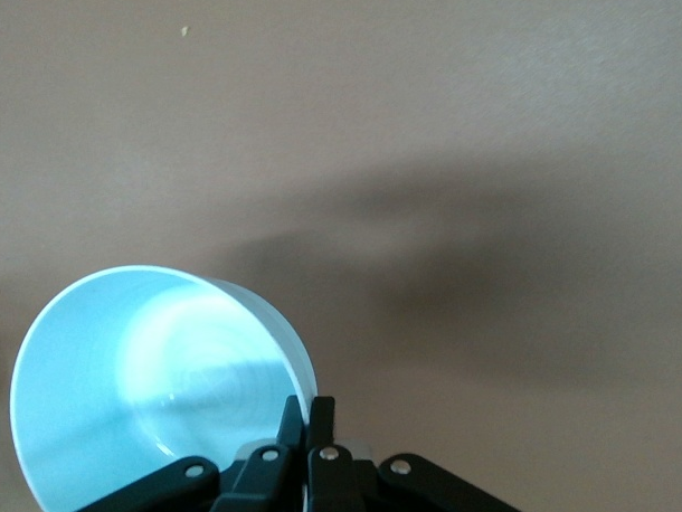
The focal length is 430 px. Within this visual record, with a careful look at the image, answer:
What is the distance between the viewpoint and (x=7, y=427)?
46.5 centimetres

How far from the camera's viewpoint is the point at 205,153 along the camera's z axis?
0.299 metres

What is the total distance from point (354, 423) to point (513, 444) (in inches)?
4.29

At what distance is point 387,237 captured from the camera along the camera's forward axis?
272 mm

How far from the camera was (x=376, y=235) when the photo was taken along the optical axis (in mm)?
274

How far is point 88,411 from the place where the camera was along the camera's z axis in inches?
6.94

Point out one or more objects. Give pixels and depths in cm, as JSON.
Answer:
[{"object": "blue bowl", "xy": [147, 384], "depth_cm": 19.4}]

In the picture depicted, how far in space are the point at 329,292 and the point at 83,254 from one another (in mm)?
222

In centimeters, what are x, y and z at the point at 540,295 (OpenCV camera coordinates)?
(11.6, 2.3, 25.0)

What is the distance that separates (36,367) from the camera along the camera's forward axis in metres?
0.158

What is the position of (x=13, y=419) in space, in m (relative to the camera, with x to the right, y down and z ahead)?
(-0.117, 0.058, 0.152)

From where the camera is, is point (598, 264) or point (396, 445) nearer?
point (598, 264)

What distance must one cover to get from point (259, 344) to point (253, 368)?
0.011 meters

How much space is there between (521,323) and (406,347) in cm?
7.4

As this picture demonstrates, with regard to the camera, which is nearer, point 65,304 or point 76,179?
point 65,304

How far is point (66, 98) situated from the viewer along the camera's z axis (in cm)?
32.6

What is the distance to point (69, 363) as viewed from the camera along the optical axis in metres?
0.169

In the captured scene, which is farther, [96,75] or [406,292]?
[96,75]
